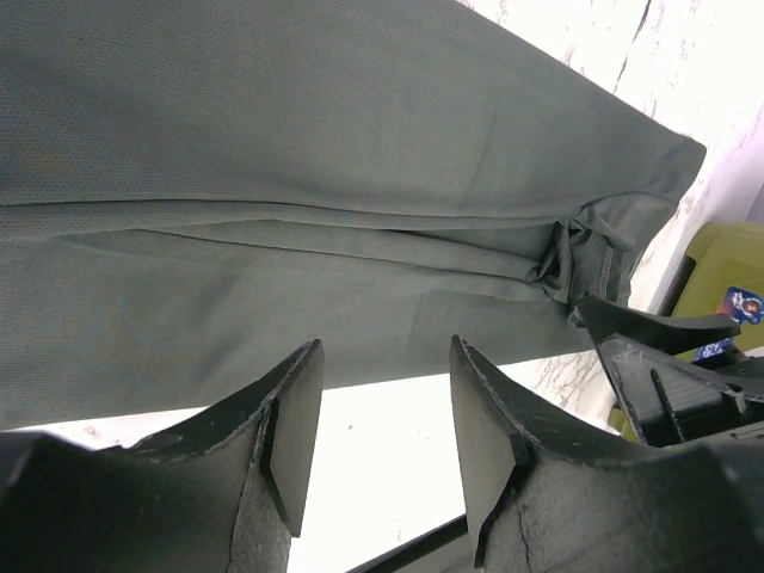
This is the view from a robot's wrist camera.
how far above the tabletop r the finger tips 10.5 centimeters.
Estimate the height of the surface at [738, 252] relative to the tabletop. 5.5 centimeters.
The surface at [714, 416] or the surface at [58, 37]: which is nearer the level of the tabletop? The surface at [58, 37].
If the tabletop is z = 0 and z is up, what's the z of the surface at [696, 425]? 15.2 centimeters.
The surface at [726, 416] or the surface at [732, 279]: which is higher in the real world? The surface at [726, 416].
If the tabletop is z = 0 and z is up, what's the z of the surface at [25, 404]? 0.0 centimeters.
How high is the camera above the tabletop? 20.2 centimeters.
